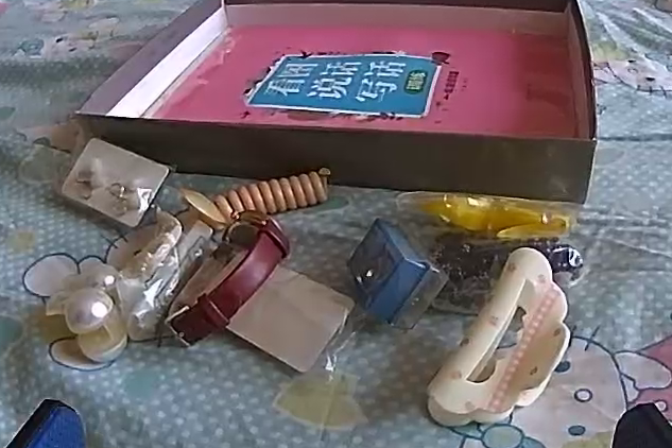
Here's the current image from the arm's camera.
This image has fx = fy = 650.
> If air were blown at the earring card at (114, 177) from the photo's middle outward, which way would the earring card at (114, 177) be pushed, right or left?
left
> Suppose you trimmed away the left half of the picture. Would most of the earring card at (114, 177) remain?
no
